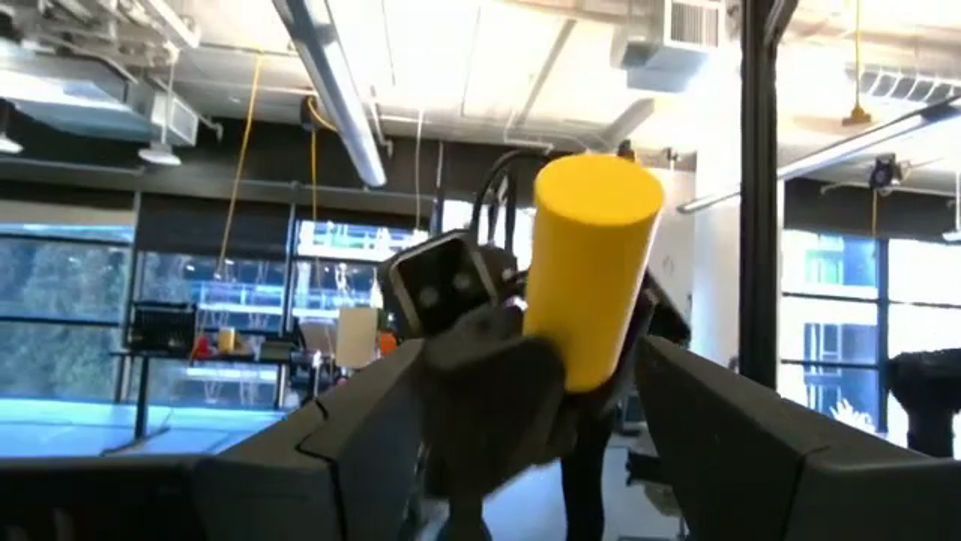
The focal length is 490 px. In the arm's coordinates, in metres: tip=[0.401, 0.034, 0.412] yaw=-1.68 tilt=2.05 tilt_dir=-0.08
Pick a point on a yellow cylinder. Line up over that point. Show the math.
Yellow cylinder: pixel (598, 194)
Going straight down, the gripper lands at: (530, 360)
Offset right in the picture ≈ 0.013 m
Offset up in the picture ≈ -0.007 m (as if seen from straight overhead; perspective puts the point's pixel above the landing spot)
Picture right, in the arm's axes = (cos(yaw), sin(yaw)) = (cos(-1.68), sin(-1.68)) = (-0.109, -0.994)
Picture up, in the arm's axes = (-sin(yaw), cos(yaw)) = (0.994, -0.109)
Move = offset right · picture right + offset up · picture up = 0.013 · (-0.109, -0.994) + (-0.007) · (0.994, -0.109) = (-0.008, -0.012) m
Goal = tip + move = (0.401, 0.034) + (-0.008, -0.012) = (0.393, 0.022) m
Distance to move = √((-0.008)² + (-0.012)²) = 0.014 m
Lined up already (within 0.02 m)? 0.014 < 0.02, so yes
